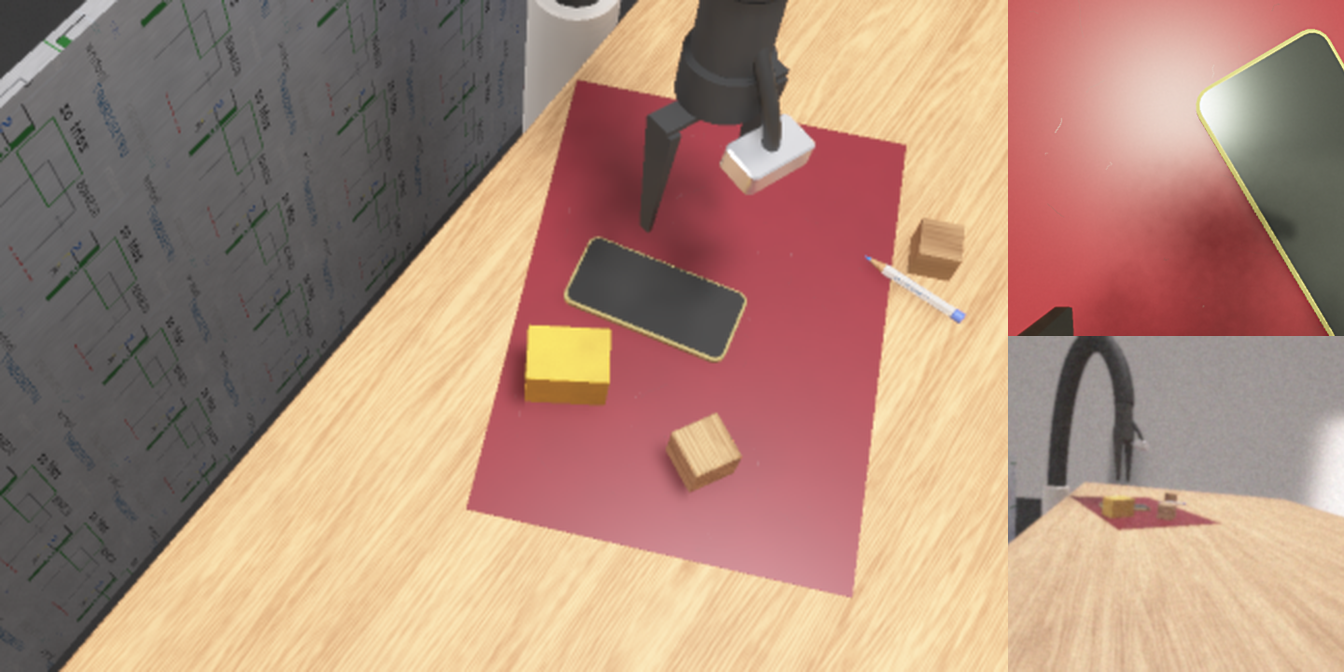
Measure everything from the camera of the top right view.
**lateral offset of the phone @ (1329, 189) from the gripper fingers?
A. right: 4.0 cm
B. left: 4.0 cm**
A. right: 4.0 cm

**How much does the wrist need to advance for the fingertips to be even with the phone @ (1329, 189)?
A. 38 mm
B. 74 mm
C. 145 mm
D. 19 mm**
B. 74 mm

